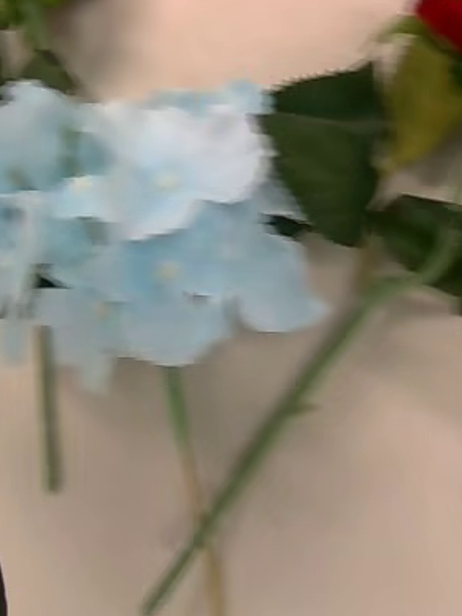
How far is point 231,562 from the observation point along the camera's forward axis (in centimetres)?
27.0

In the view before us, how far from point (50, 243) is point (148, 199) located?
0.102ft

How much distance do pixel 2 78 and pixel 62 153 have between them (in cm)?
10.3

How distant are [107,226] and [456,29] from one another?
110 millimetres

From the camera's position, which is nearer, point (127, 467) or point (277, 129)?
point (277, 129)

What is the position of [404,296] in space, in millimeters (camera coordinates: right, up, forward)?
(62, 4, 223)

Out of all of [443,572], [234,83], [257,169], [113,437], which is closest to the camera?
[257,169]

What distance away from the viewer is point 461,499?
21.5 cm

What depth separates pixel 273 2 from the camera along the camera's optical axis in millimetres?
251

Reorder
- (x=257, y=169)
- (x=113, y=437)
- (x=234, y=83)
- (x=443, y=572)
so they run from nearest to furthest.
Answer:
(x=257, y=169) → (x=443, y=572) → (x=234, y=83) → (x=113, y=437)

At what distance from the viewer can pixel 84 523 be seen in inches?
12.59

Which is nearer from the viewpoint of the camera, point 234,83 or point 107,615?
point 234,83

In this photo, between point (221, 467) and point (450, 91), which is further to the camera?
point (221, 467)

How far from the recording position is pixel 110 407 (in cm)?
30.9

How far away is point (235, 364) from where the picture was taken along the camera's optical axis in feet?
0.874

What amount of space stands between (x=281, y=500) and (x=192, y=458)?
46 millimetres

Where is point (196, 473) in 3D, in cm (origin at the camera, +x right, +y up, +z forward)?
(-1.5, -7.1, 28.0)

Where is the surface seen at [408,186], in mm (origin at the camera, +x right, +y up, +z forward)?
(64, 44, 220)

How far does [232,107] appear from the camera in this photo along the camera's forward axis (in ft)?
0.822

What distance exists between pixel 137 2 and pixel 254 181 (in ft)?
0.541

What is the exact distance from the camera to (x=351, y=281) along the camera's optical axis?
0.235 metres

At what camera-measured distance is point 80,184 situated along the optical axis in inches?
7.67

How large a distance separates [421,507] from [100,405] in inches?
6.26
